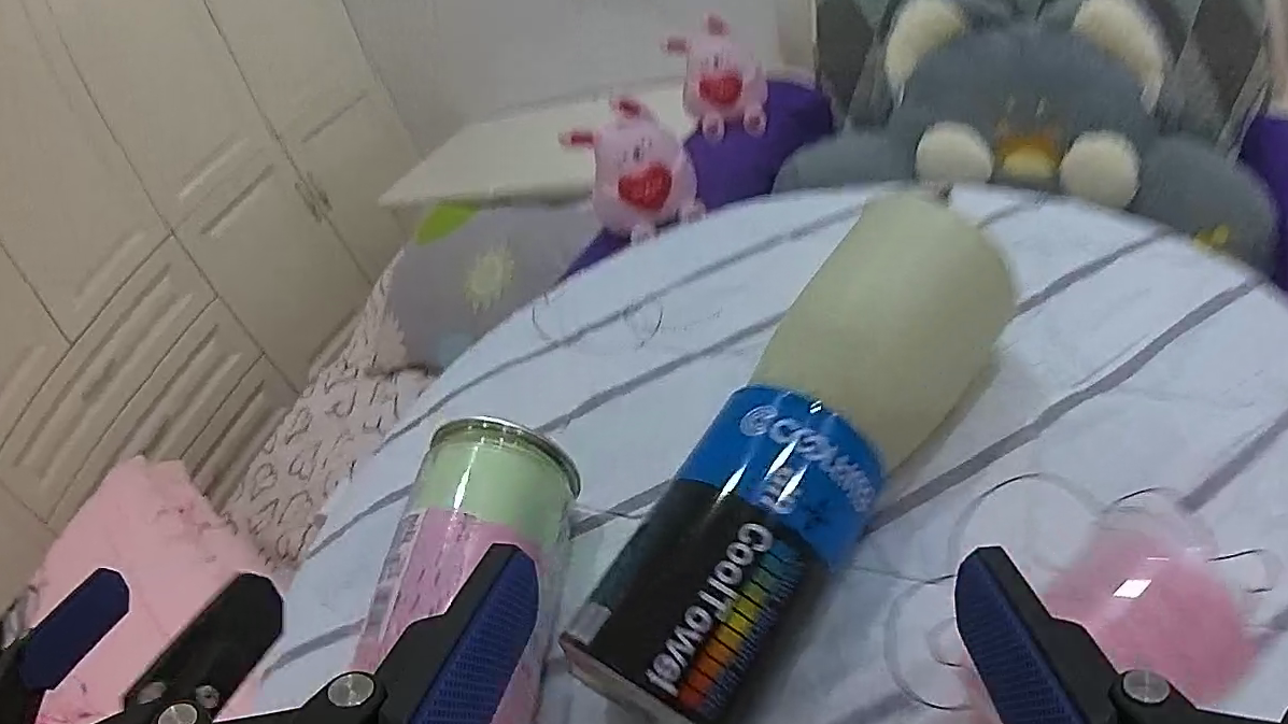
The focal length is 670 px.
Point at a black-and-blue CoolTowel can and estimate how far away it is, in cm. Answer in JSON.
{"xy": [680, 630], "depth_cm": 17.5}
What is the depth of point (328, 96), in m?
1.509
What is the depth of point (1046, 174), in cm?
68.9
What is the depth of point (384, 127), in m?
1.698
